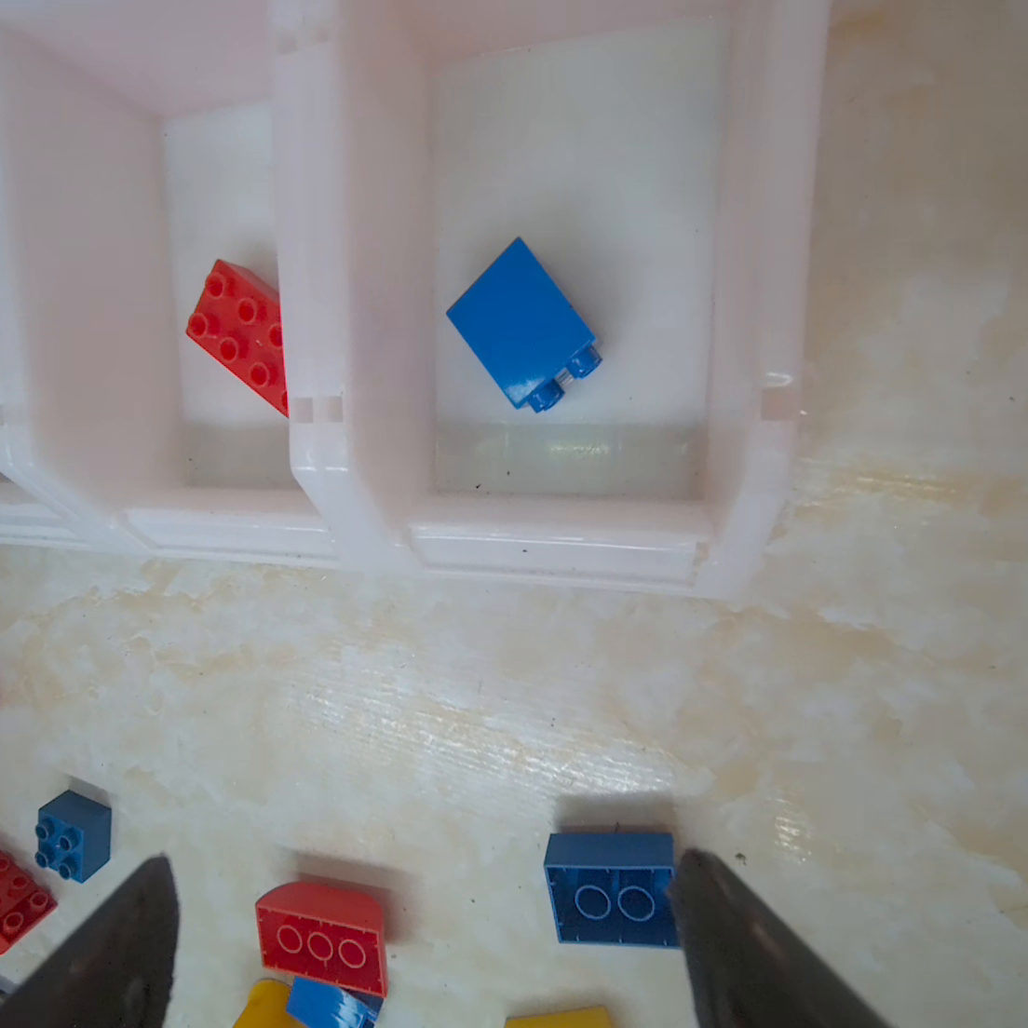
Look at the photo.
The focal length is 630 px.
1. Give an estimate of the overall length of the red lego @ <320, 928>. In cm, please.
6.3 centimeters
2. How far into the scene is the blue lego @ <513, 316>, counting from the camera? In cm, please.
19.8 centimeters
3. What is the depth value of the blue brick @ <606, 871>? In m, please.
0.238 meters
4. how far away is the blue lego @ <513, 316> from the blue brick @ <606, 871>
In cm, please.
19.3 centimeters
